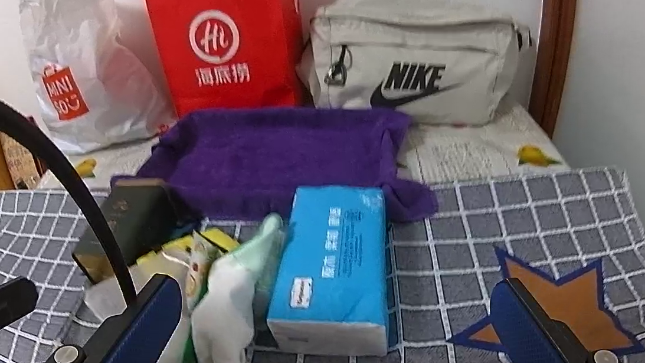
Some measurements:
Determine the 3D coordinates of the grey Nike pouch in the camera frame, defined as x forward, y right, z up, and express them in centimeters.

(51.5, 12.1, 17.6)

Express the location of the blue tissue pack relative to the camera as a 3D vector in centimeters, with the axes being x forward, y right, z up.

(28.4, -0.1, -7.0)

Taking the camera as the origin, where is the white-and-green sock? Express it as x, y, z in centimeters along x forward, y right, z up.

(24.9, -7.0, -9.9)

